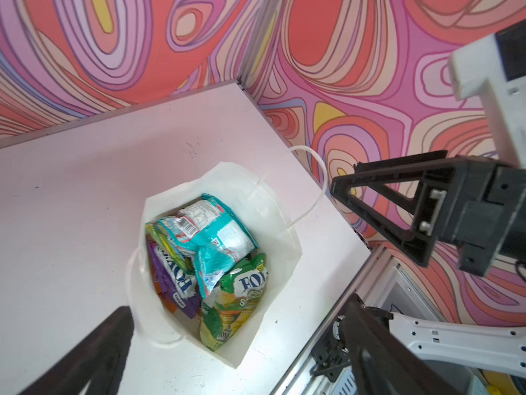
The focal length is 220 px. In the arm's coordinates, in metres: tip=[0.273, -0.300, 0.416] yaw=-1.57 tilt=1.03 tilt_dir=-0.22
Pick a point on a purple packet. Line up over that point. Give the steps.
Purple packet: at (169, 277)
Where the gripper would land: (163, 328)
Error right in the image ≈ -0.011 m (measured in the arm's xy plane; from this camera angle, the point appears right of the landing spot)
Error up in the image ≈ 0.060 m
Image right, in the arm's axes = (cos(yaw), sin(yaw)) = (cos(-1.57), sin(-1.57)) = (0.001, -1.000)
Image up, in the arm's axes = (-sin(yaw), cos(yaw)) = (1.000, 0.001)
Move = error right × image right + error up × image up = -0.011 × (0.001, -1.000) + 0.060 × (1.000, 0.001) = (0.060, 0.011) m
Goal = tip + move = (0.273, -0.300) + (0.060, 0.011) = (0.333, -0.289) m
Distance to move = √(0.060² + 0.011²) = 0.061 m
Lined up already (within 0.02 m)? 0.061 ≥ 0.02, so no
